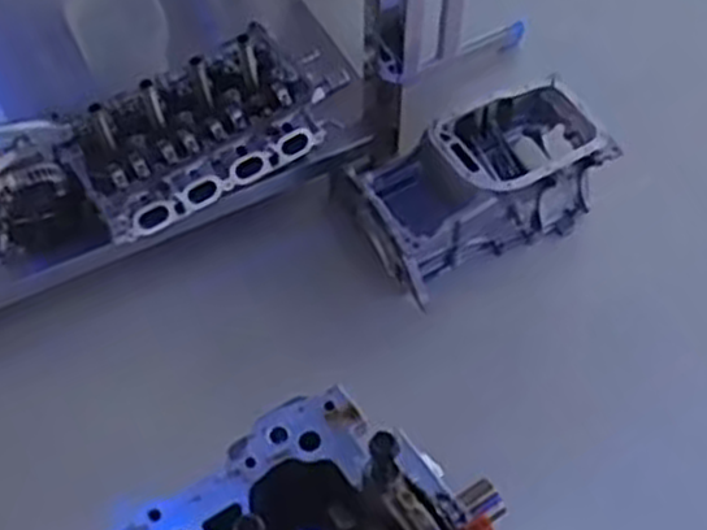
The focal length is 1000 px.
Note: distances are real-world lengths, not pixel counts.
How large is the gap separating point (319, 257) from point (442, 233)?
39.2cm

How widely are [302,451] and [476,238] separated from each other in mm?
1061

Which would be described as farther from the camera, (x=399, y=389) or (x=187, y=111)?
(x=399, y=389)

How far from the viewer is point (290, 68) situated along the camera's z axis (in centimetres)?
163.6

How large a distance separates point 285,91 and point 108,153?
11.55 inches

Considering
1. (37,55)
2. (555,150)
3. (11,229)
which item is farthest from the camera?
(37,55)

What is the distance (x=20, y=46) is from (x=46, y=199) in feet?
1.948

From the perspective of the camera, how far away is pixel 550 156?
1.709 m

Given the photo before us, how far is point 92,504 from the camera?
6.323 ft

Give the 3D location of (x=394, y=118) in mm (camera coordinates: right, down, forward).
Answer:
(71, -254, 1727)

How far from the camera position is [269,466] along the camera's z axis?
63.4 cm

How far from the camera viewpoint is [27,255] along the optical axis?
5.068ft

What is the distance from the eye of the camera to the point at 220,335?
1.967 meters

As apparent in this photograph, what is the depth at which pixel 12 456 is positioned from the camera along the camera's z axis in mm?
1870

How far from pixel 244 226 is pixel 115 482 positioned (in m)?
0.555

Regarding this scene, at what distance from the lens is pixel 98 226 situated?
5.141ft

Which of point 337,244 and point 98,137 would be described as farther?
point 337,244

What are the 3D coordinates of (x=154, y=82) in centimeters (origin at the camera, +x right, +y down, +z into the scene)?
(-30.9, -28.3, 155.9)

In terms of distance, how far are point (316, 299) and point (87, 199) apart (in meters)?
0.572

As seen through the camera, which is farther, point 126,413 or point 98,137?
point 126,413

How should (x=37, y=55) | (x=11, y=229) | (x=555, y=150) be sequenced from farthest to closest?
(x=37, y=55) > (x=555, y=150) > (x=11, y=229)

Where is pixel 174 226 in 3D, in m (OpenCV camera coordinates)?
(-0.275, -0.059, 1.548)

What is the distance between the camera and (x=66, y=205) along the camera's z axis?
1.516 metres
